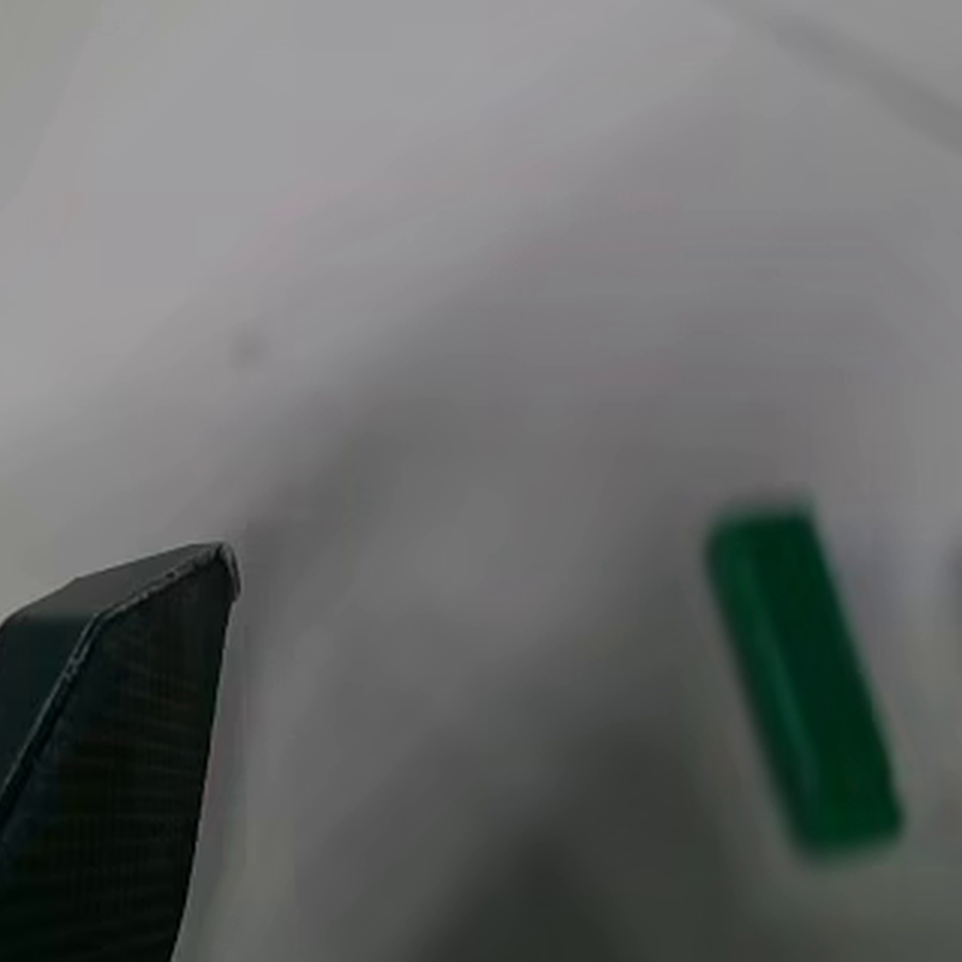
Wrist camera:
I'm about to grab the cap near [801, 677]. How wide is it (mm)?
about 12 mm

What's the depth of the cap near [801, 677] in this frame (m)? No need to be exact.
about 0.11 m

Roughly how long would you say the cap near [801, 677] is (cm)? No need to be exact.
about 4 cm

